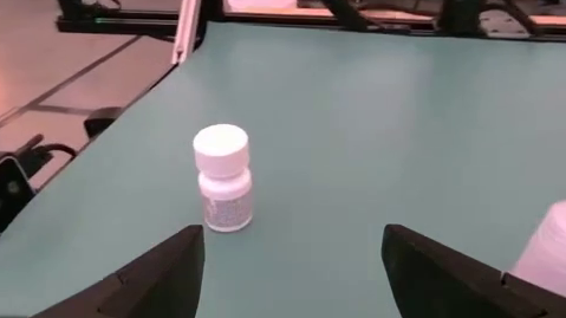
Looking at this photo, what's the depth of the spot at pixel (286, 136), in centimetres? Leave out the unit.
35.9
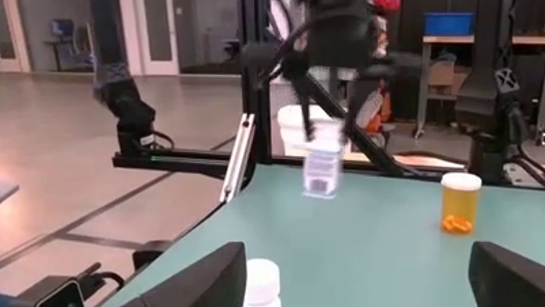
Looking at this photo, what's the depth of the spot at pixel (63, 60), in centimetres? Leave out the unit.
477.5
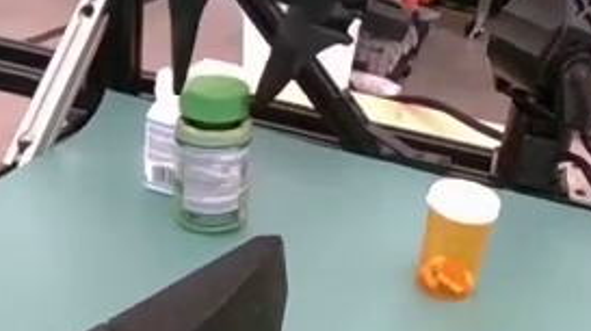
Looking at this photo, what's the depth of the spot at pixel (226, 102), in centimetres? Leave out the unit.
44.5
